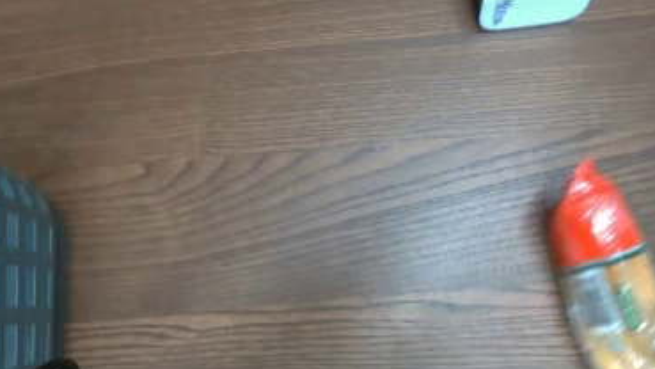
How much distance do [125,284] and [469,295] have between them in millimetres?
269

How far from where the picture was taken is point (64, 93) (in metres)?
0.51

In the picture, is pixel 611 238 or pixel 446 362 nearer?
pixel 611 238

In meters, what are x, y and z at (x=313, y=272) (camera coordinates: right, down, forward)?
(-0.010, 0.068, 0.452)

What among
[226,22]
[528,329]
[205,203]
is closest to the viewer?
[528,329]

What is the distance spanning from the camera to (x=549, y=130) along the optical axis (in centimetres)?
45.7

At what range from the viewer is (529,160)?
1.486 ft

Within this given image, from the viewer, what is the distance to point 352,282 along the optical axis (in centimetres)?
44.7

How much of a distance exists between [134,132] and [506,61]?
1.034 feet

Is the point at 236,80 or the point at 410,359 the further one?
the point at 236,80

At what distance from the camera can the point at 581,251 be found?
15.50 inches

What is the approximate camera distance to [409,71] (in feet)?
1.57

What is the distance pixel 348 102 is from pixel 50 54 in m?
0.26

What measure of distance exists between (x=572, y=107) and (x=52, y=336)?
0.44 m

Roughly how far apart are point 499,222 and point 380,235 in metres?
0.09

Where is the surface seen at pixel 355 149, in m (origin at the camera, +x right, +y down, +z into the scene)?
(0.024, -0.028, 0.469)

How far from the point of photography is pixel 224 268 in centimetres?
46.0

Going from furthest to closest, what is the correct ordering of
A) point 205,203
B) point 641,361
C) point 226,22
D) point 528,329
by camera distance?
point 226,22 → point 205,203 → point 528,329 → point 641,361

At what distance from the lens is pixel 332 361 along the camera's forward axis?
1.433 feet

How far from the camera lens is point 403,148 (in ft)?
1.53

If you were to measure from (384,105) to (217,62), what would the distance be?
14.6 cm

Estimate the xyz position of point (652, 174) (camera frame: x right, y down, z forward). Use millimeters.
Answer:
(261, -8, 440)

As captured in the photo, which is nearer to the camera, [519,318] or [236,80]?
[519,318]
